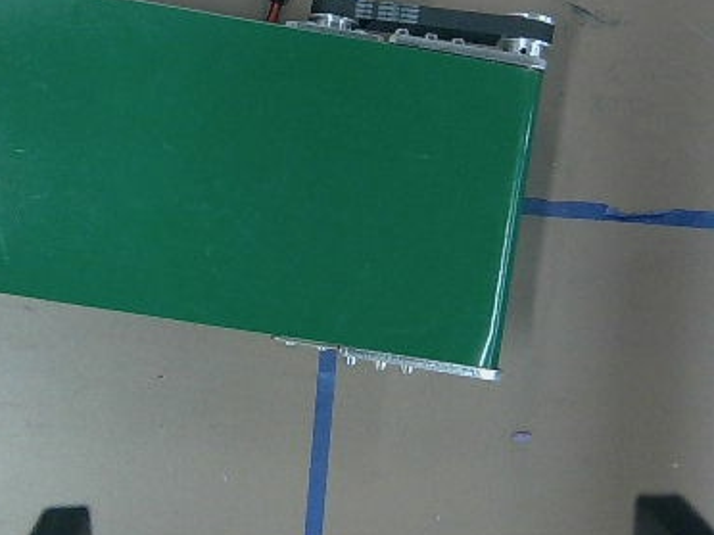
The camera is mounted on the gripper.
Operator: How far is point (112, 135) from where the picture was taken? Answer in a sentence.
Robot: Relative to the camera, point (112, 135) sits at a depth of 41.6 cm.
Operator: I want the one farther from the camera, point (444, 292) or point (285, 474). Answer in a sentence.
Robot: Comparing point (444, 292) with point (285, 474), the object at greater depth is point (285, 474).
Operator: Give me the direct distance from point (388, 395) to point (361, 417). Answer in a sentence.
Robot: A straight line from point (388, 395) to point (361, 417) would be 1.9 cm long.
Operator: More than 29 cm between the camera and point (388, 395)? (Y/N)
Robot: Y
